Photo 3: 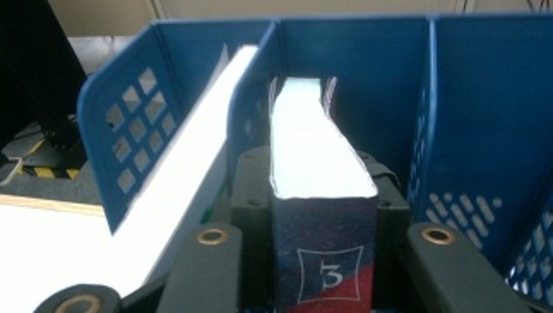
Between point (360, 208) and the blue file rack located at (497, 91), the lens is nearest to point (360, 208).
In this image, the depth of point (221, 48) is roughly 22.9 cm.
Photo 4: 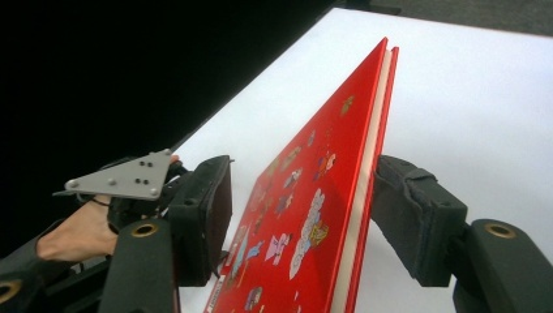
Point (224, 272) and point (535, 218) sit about 27.4 cm from each other.
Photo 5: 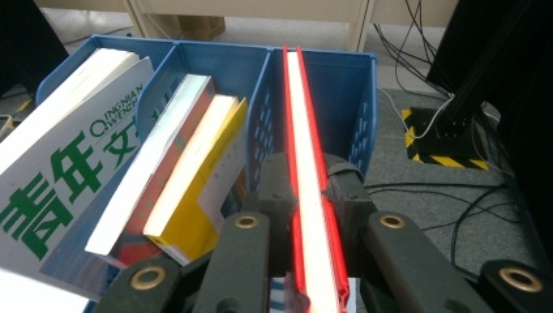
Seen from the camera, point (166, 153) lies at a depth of 20.9 cm.
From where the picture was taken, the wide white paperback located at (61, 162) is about 21.3 cm away.
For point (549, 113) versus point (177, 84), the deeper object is point (549, 113).
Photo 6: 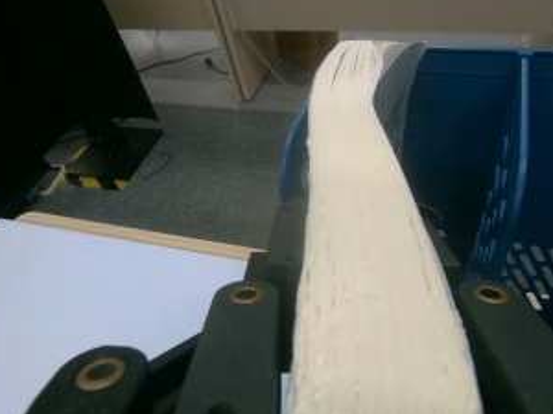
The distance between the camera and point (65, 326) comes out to 44.9 cm.
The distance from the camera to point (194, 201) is 143.4 cm.
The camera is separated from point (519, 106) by 14.6 cm.
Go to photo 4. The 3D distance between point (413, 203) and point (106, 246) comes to 29.6 cm.
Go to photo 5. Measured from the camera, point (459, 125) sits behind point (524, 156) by 16.9 cm.
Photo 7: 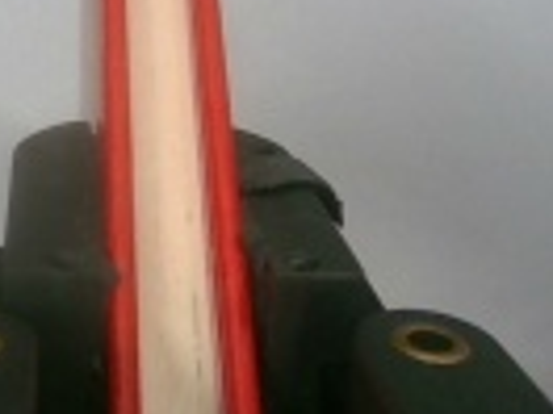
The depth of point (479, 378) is 7.3 cm.
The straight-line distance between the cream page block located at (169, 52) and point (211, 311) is 2.7 cm.
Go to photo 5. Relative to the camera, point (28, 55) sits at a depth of 131.1 cm.
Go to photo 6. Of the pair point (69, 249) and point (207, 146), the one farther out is point (207, 146).
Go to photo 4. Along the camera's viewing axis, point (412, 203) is 7.5 cm out.
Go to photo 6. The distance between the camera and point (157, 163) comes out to 161.1 cm.
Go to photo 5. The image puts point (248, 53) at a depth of 23.9 cm.
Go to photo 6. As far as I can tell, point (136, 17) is 163.5 cm from the camera.
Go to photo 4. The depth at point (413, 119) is 32.9 cm.
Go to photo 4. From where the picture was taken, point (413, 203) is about 7.5 cm away.
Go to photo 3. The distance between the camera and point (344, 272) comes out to 7.3 cm.
